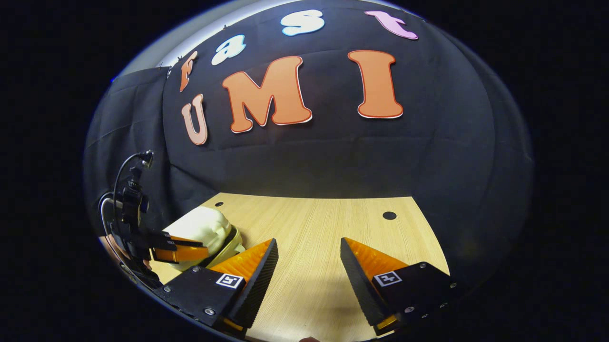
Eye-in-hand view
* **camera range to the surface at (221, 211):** 67.5 centimetres.
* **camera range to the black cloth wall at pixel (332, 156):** 56.4 centimetres.
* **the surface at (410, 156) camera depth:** 48.0 centimetres.
